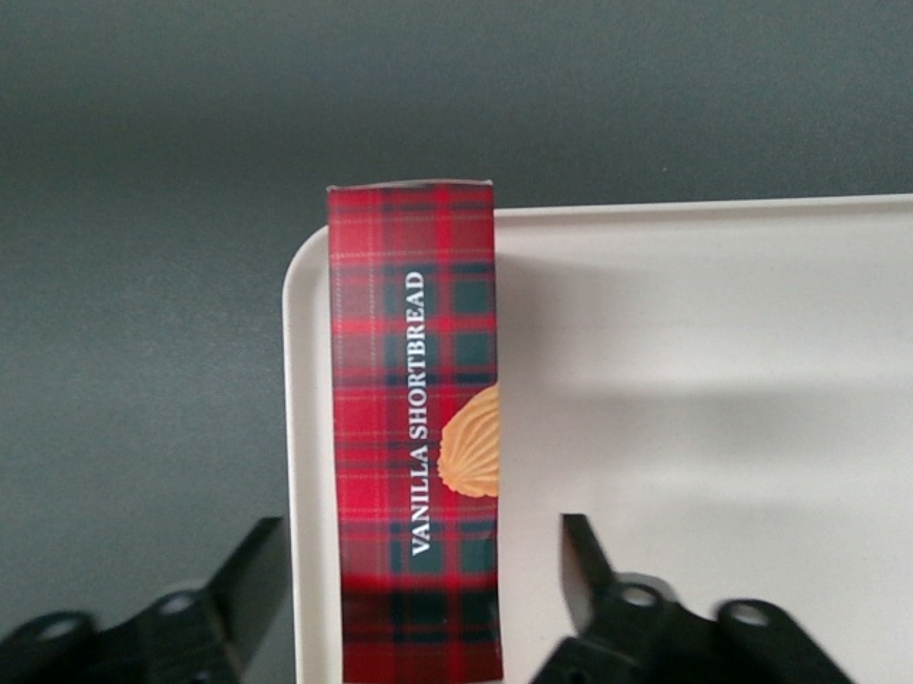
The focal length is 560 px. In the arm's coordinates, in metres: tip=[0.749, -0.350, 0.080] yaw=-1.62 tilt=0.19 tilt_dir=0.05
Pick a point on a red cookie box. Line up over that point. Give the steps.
Red cookie box: at (414, 428)
Where the gripper would land: (419, 526)
Error right in the image ≈ 0.003 m
Error up in the image ≈ 0.034 m
Image right, in the arm's axes = (cos(yaw), sin(yaw)) = (cos(-1.62), sin(-1.62)) = (-0.049, -0.999)
Image up, in the arm's axes = (-sin(yaw), cos(yaw)) = (0.999, -0.049)
Move = error right × image right + error up × image up = 0.003 × (-0.049, -0.999) + 0.034 × (0.999, -0.049) = (0.034, -0.005) m
Target = tip + move = (0.749, -0.350) + (0.034, -0.005) = (0.783, -0.355) m
Distance to move = √(0.034² + (-0.005)²) = 0.034 m
Lined up to begin with (within 0.02 m)? 0.034 ≥ 0.02, so no
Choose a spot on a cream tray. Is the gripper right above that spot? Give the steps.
Cream tray: at (715, 399)
Where the gripper would land: (419, 526)
Error right in the image ≈ 0.118 m
Error up in the image ≈ 0.032 m
Image right, in the arm's axes = (cos(yaw), sin(yaw)) = (cos(-1.62), sin(-1.62)) = (-0.049, -0.999)
Image up, in the arm's axes = (-sin(yaw), cos(yaw)) = (0.999, -0.049)
Move = error right × image right + error up × image up = 0.118 × (-0.049, -0.999) + 0.032 × (0.999, -0.049) = (0.026, -0.119) m
Target = tip + move = (0.749, -0.350) + (0.026, -0.119) = (0.775, -0.469) m
Distance to move = √(0.026² + (-0.119)²) = 0.122 m
Lined up (within 0.02 m)? 0.122 ≥ 0.02, so no
